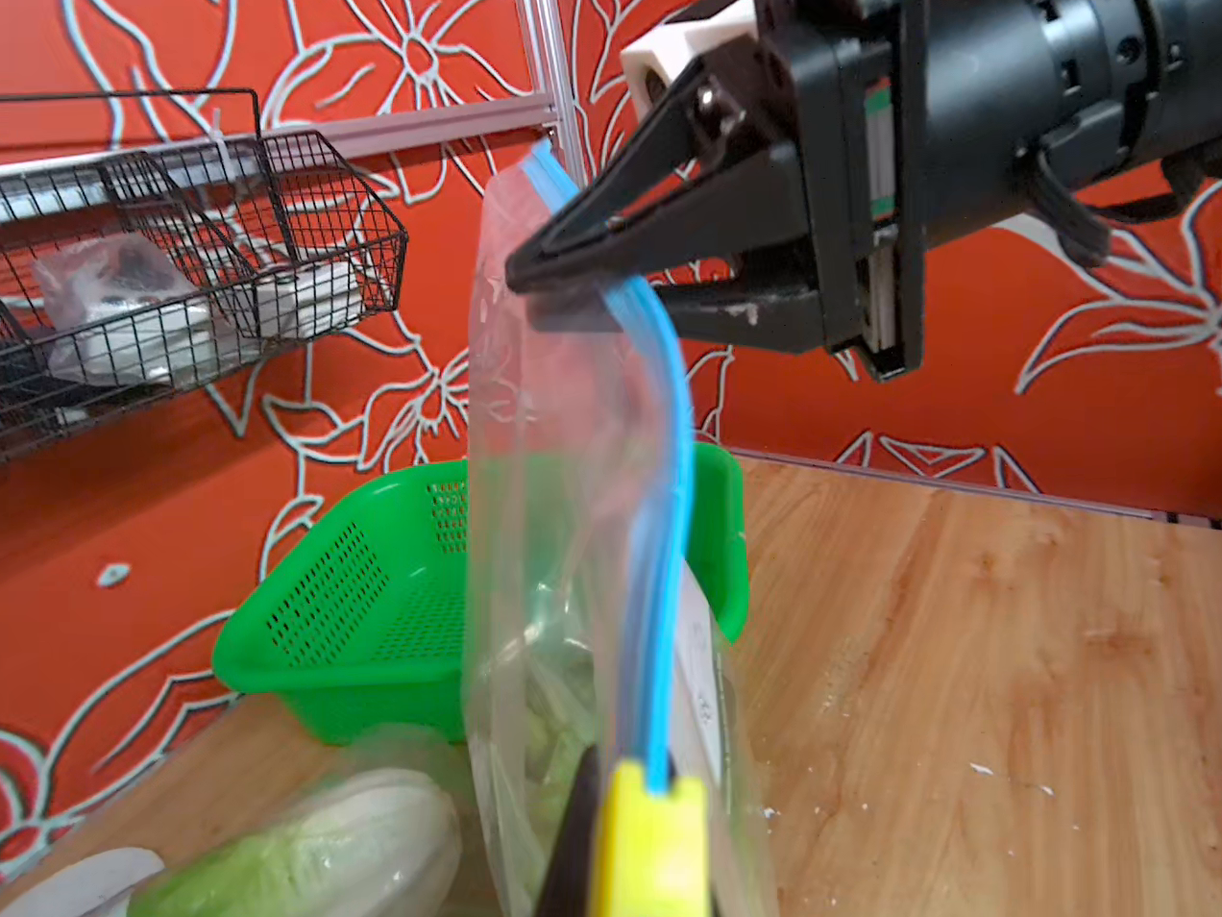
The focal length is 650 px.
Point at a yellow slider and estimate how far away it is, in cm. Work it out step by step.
Location: (650, 860)
Endpoints: (592, 882), (710, 882)
Apparent size = 710 - 592 = 118 px
True size ≈ 1.2 cm
Distance = focal length · true size / apparent size = 650 · 1.2 / 118 = 6.6 cm
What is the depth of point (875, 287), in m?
0.164
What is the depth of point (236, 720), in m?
0.518
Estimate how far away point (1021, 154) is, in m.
0.147
